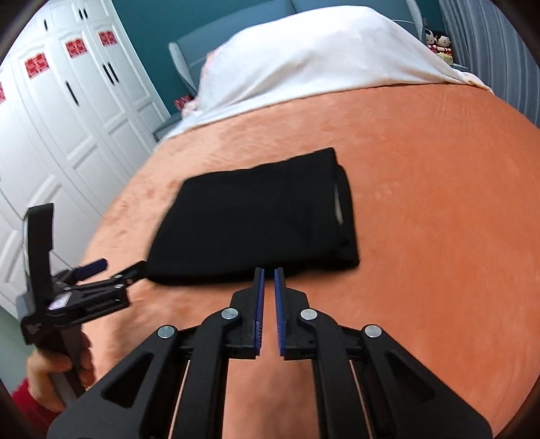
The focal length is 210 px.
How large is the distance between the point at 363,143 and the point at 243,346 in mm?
412

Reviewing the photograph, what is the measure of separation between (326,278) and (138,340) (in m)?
0.271

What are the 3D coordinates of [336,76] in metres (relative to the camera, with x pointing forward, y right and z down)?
(0.653, 0.269, -0.569)

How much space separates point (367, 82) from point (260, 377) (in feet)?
3.012

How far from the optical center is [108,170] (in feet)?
4.123

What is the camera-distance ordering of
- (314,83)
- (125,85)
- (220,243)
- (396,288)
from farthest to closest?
(125,85) > (314,83) > (220,243) > (396,288)

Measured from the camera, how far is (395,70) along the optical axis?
0.582 metres

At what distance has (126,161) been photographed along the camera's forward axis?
1.449m

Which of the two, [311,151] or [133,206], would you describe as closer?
[311,151]

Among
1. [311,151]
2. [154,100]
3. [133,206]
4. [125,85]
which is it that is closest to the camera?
[311,151]

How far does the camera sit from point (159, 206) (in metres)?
0.456

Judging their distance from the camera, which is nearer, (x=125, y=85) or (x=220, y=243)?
(x=220, y=243)

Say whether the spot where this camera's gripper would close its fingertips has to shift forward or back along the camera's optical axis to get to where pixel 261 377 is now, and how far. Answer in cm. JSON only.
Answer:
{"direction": "forward", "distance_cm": 3.1}

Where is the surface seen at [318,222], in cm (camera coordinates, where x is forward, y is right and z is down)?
(20.8, 5.0, 0.1)

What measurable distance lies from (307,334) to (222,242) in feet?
0.576

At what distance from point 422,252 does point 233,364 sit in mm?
238

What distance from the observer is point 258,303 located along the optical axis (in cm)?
9.3

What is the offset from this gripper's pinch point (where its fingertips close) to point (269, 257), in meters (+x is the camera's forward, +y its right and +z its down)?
(0.069, -0.001, -0.003)

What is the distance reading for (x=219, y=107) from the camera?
2.903ft

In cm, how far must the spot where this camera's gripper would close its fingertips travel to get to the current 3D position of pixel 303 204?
12.2

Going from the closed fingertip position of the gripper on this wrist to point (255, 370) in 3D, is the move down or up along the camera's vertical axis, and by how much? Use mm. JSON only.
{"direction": "down", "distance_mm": 109}

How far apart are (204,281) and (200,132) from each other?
714 mm

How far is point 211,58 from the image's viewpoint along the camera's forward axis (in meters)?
1.018

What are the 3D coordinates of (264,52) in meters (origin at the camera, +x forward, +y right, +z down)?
(0.728, -0.019, -0.771)

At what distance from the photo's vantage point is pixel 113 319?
0.259 metres

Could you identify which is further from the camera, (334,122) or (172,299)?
(334,122)

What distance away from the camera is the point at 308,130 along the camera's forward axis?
471mm
